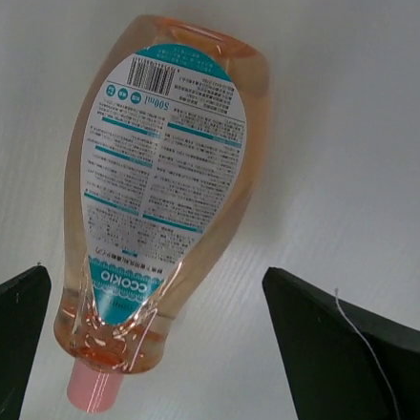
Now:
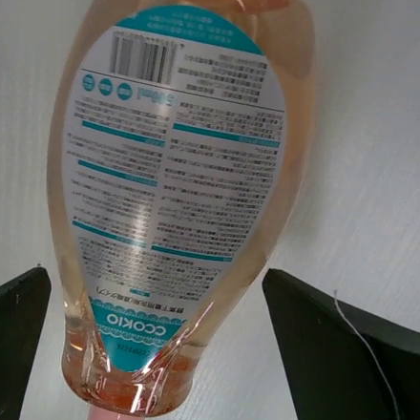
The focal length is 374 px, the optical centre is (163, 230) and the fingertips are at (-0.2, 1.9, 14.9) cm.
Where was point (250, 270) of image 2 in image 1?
[216, 245]
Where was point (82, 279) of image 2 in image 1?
[85, 241]
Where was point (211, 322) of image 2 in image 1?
[182, 287]
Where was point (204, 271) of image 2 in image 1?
[181, 239]
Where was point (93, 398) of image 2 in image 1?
[79, 355]
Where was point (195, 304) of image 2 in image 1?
[171, 267]
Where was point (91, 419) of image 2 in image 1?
[73, 381]
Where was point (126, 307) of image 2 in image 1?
[117, 266]
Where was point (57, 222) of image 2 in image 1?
[71, 195]
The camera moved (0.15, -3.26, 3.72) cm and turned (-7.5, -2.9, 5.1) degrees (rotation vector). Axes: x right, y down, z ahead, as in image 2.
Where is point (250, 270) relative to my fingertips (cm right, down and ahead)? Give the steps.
In image 1: (216, 245)
Lens distortion: small
With the camera's turn undone = (216, 245) rotated by (7.5, 2.9, -5.1) degrees = (235, 190)
Shift in y = 190 - 270 = -80 px
Pixels from centre = 190 - 230 = -40 px
Depth = (focal length · move down - pixels from centre · move ahead) / shift = (374 · (-3.26) - (-40) · 3.72) / (-80) = (-1219.24 - (-148.8)) / (-80) = -1070.44 / (-80) = 13.4 cm
Right of the camera = (x - centre x) · depth / focal length = (250 - 163) · 13.4 / 374 = 3.1 cm
Down from the camera = (y - centre y) · depth / focal length = (270 - 230) · 13.4 / 374 = 1.4 cm
Offset = (right, down, depth) - fingertips = (3.1, 1.4, 13.4) - (-0.2, 1.9, 14.9) = (3.3, -0.5, -1.5) cm
Between the fingers? maybe
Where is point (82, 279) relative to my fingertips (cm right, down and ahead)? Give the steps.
In image 1: (85, 241)
Lens distortion: small
With the camera's turn undone = (85, 241) rotated by (7.5, 2.9, -5.1) degrees = (103, 198)
Shift in y = 198 - 279 = -81 px
Pixels from centre = 198 - 230 = -32 px
Depth = (focal length · move down - pixels from centre · move ahead) / shift = (374 · (-3.26) - (-32) · 3.72) / (-81) = (-1219.24 - (-119.04)) / (-81) = -1100.2 / (-81) = 13.6 cm
Right of the camera = (x - centre x) · depth / focal length = (82 - 163) · 13.6 / 374 = -2.9 cm
Down from the camera = (y - centre y) · depth / focal length = (279 - 230) · 13.6 / 374 = 1.8 cm
Offset = (right, down, depth) - fingertips = (-2.9, 1.8, 13.6) - (-0.2, 1.9, 14.9) = (-2.7, -0.1, -1.3) cm
Between the fingers? maybe
